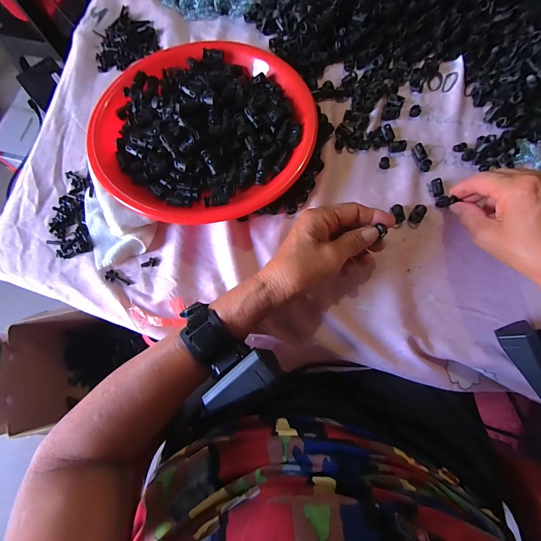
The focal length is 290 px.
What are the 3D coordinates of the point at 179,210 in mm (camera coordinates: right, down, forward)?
(-99, -66, 312)

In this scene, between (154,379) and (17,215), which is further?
(17,215)

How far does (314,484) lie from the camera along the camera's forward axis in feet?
0.76

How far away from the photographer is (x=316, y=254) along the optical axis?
247 mm

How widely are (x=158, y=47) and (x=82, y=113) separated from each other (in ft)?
0.46

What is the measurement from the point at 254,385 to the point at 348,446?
10.5 centimetres

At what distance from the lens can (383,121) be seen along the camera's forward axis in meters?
0.36

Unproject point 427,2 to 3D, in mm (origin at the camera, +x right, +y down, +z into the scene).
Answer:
(202, -346, 371)

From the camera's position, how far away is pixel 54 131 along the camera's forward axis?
0.37 meters

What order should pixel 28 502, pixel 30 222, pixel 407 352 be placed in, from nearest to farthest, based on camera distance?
pixel 28 502
pixel 407 352
pixel 30 222

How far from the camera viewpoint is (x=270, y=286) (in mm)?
245

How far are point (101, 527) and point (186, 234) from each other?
0.26 m

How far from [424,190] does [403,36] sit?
0.21 meters

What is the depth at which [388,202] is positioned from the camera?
34.3 centimetres

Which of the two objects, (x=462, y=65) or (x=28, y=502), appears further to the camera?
(x=462, y=65)

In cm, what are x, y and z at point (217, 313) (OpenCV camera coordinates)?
(-4.6, 3.7, 24.8)

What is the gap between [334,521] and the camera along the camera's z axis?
0.19 meters

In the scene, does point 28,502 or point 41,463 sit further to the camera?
point 41,463

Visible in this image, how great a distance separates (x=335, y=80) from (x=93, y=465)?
0.49 metres

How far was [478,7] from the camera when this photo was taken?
1.182 ft

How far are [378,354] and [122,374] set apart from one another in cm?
24.4

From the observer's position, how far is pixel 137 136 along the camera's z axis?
0.32 metres

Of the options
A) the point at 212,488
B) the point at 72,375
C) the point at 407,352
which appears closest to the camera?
the point at 212,488
